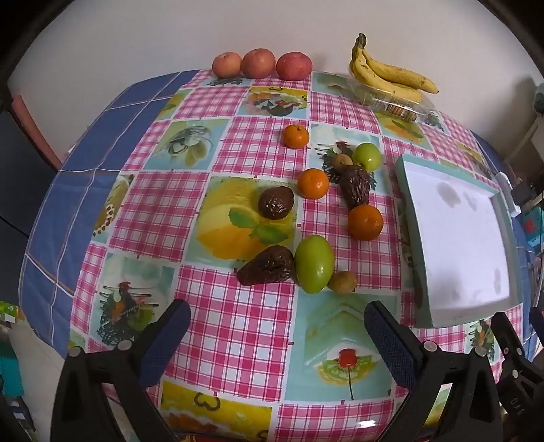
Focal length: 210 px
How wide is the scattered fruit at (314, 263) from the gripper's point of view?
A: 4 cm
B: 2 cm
A
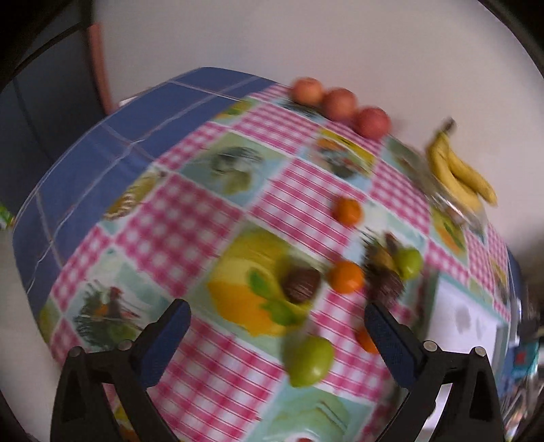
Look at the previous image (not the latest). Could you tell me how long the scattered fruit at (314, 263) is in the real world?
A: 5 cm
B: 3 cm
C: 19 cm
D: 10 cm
A
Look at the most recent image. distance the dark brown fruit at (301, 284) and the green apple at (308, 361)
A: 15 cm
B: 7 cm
B
